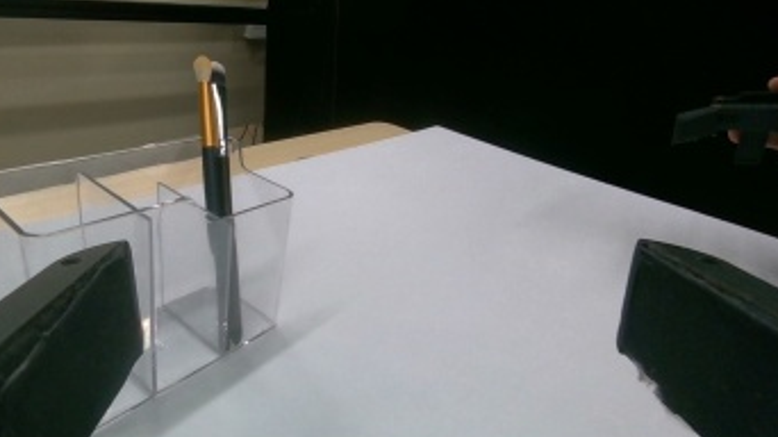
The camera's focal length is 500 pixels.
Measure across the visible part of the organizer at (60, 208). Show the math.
Real size ≈ 11.5 cm
Opposite edges: (122, 151), (161, 389)
Size in the image = √((161 − 122)² + (389 − 151)²) = 241 px
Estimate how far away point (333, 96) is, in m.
1.655
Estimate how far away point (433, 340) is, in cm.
30.2
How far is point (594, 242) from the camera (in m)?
0.464
